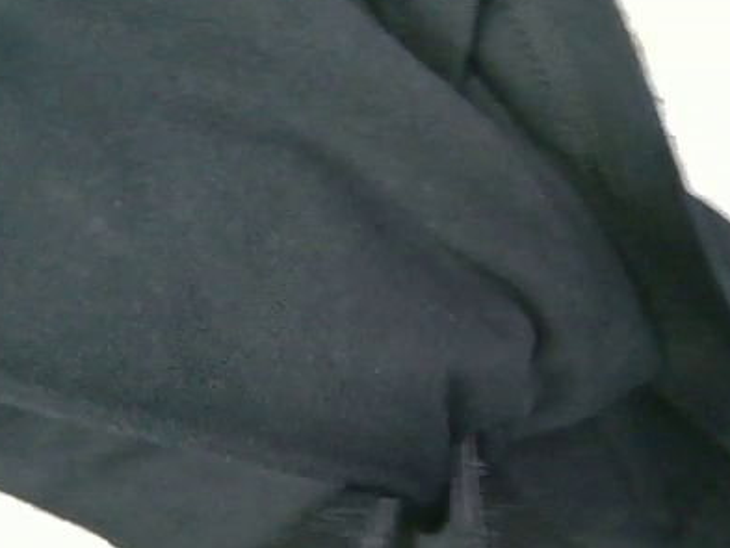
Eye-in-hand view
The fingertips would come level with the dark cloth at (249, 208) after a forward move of 1.8 centimeters.
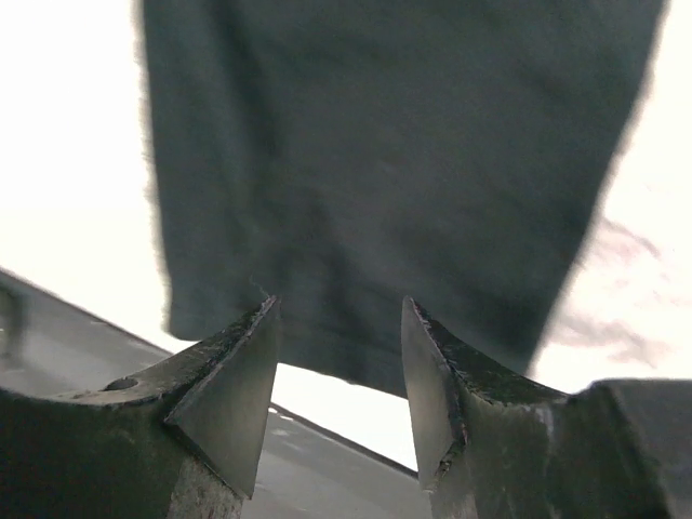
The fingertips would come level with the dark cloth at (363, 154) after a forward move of 8.5 centimeters.
